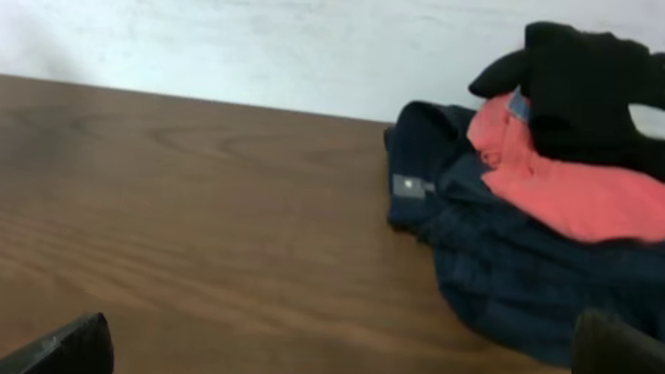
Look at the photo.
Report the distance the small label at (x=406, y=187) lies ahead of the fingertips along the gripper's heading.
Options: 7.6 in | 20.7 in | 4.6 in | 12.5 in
12.5 in
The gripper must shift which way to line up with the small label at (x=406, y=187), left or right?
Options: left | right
right
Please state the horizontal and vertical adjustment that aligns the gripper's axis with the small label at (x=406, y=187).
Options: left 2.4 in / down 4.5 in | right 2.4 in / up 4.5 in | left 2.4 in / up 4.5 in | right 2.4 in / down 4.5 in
right 2.4 in / down 4.5 in
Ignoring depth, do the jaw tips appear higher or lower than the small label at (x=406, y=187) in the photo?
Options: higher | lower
lower
